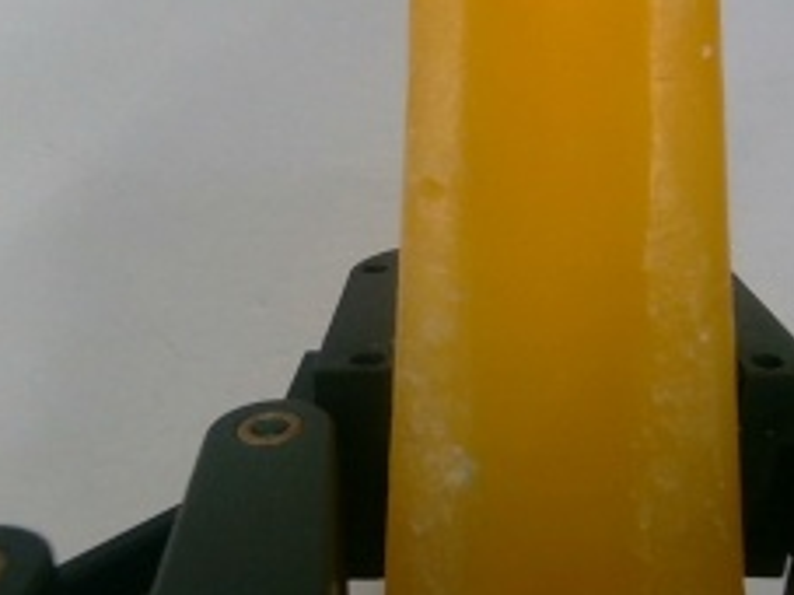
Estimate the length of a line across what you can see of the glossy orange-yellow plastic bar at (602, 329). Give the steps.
True size ~ 3.3 cm
Edges: (400, 329), (729, 329)
Size in the image = 729 - 400 = 329 px
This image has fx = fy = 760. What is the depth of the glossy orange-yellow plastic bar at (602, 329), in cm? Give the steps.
Distance from the camera = focal length * true size / size in the image = 760 * 3.3 / 329 = 7.6 cm
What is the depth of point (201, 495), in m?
0.068
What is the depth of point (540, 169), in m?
0.078
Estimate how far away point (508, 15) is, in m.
0.082
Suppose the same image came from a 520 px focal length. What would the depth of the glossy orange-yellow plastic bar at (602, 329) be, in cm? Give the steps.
Distance from the camera = focal length * true size / size in the image = 520 * 3.3 / 329 = 5.2 cm
